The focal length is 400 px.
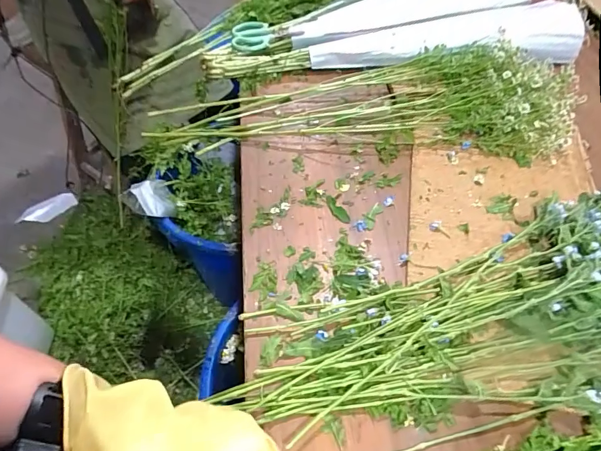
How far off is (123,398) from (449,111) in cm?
68.3

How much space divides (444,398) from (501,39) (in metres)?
0.719

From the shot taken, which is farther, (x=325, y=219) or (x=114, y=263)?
(x=114, y=263)

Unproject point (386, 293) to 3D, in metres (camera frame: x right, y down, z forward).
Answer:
(0.118, 0.093, 0.543)

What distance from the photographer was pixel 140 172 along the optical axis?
3.525 feet

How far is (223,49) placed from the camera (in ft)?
2.906

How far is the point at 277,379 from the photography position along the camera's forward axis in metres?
0.498

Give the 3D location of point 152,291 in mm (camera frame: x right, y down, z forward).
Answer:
(-494, 219, 1320)

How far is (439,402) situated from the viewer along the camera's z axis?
0.476 meters

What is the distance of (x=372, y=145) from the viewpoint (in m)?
0.746

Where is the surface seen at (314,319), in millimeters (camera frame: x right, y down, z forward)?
(19, 128, 541)

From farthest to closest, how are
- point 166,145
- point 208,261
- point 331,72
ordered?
point 208,261 → point 166,145 → point 331,72

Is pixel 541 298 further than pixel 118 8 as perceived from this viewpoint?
No

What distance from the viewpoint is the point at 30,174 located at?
5.463ft

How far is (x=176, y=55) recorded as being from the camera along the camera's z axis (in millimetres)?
943

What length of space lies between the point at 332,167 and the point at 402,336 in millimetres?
333

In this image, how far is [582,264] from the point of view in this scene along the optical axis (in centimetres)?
51.6

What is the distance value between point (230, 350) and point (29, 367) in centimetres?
48.4

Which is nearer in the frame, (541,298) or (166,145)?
(541,298)

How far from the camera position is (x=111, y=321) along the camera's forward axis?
129.2 centimetres

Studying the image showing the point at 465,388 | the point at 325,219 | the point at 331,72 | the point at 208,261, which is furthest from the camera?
the point at 208,261

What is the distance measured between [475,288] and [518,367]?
10.8 centimetres

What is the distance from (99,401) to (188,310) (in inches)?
41.32
